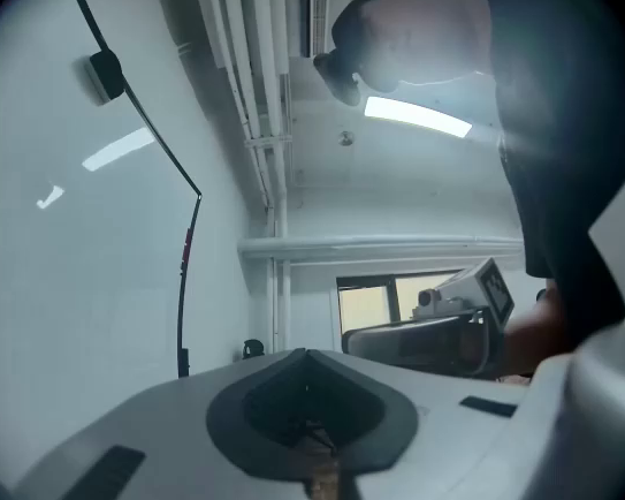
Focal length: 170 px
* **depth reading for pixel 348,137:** 1.85 m
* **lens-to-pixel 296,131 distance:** 2.11 m
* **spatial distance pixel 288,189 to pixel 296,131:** 0.88 m
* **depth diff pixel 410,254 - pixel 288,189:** -0.42 m
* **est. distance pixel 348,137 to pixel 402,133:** 0.97 m
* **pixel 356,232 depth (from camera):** 2.47 m
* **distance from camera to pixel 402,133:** 2.11 m
